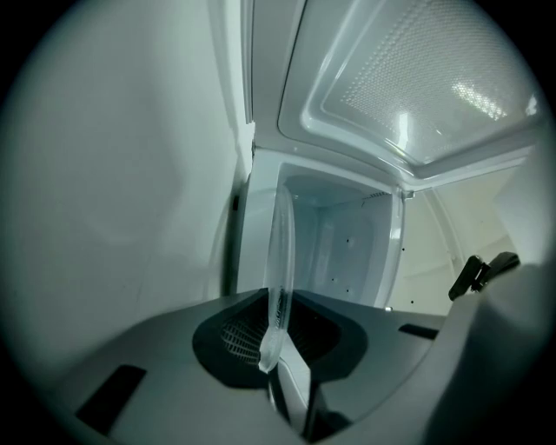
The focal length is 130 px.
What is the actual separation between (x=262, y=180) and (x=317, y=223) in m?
0.30

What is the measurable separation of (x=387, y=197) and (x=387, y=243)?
0.07 m

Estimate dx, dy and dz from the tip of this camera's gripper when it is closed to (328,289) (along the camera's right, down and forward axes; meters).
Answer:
(0.128, 0.127, 0.208)

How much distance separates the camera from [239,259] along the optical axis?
4.94 inches

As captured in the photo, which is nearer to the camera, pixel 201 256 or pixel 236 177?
pixel 201 256

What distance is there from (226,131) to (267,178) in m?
0.06

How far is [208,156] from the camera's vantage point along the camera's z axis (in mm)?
70

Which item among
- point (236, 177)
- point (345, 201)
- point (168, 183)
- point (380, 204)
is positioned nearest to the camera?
point (168, 183)

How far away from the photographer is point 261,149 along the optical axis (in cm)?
12.4

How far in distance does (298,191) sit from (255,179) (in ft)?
0.63

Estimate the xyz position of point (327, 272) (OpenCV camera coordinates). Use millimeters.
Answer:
(139, 139, 342)

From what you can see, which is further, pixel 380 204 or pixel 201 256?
pixel 380 204

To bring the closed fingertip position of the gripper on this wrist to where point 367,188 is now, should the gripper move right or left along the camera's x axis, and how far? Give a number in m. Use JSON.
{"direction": "right", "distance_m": 0.118}

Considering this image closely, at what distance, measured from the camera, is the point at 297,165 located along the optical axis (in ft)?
0.44

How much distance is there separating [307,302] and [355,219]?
22.7cm

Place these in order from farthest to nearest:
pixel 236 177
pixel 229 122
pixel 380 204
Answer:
pixel 380 204, pixel 236 177, pixel 229 122

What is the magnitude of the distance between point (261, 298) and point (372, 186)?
0.608 ft

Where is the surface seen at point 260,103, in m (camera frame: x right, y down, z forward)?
(-0.012, -0.080, 0.069)

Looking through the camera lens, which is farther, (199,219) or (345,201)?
(345,201)

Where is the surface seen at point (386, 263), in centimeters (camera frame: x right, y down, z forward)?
(15.7, 5.9, 15.5)

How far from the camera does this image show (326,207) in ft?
1.17

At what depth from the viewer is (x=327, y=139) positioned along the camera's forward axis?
0.10 m

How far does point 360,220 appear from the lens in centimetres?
23.3

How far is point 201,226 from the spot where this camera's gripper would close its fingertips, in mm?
84

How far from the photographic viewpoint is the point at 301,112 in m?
0.07

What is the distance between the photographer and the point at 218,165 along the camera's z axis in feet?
0.29

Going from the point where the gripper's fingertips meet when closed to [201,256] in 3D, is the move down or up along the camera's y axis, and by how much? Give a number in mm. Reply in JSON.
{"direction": "up", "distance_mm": 30}
